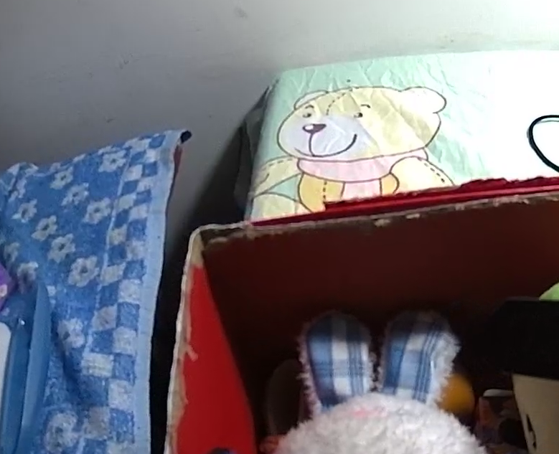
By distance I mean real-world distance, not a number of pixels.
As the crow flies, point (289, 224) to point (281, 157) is 10.6 inches.
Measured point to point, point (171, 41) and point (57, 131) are 7.9 inches apart.
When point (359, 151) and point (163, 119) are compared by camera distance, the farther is point (163, 119).
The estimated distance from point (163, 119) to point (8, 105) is 8.5 inches.
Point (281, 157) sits 18.0 inches from the camera.
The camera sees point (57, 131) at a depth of 25.7 inches.
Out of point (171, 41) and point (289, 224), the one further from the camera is point (171, 41).
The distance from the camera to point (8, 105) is 24.6 inches.
